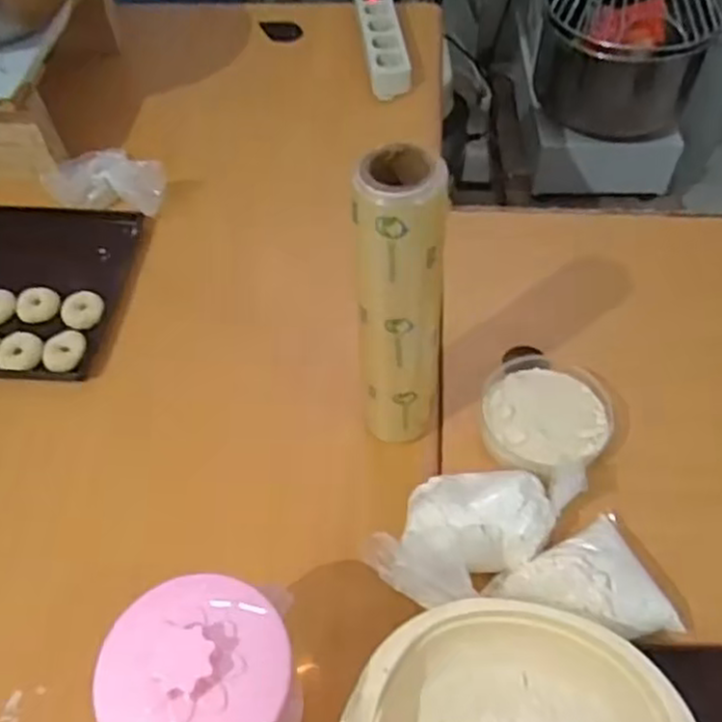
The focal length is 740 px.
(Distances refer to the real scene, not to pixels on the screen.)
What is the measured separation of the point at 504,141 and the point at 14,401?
5.044 ft

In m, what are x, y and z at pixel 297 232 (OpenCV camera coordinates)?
(-0.076, -0.154, 0.883)

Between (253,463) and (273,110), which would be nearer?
(253,463)

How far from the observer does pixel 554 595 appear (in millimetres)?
585

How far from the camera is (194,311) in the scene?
0.830m

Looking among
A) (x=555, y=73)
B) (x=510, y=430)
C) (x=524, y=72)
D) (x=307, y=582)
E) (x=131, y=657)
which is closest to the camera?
(x=131, y=657)

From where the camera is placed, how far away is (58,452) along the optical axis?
2.398 feet

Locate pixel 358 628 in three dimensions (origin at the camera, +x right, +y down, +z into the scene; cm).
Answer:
(-0.2, 21.6, 60.1)

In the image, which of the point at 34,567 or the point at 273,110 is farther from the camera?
the point at 273,110

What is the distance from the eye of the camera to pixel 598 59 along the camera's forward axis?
1567 millimetres

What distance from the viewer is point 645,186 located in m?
1.765

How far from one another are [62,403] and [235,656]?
412 millimetres

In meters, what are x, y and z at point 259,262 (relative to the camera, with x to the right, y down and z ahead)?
(-0.119, -0.116, 0.865)

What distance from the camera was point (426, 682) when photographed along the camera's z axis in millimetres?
580

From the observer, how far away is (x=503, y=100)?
6.589ft

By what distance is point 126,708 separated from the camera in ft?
1.447

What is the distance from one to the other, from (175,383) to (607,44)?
1239 mm

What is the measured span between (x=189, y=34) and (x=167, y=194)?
0.387m

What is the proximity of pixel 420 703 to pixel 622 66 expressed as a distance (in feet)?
4.696

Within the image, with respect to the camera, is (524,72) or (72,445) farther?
(524,72)

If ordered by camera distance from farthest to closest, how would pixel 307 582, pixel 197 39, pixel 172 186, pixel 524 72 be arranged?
pixel 524 72, pixel 197 39, pixel 172 186, pixel 307 582

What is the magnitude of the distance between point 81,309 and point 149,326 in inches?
3.08

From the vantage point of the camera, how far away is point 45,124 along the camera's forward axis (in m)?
0.931
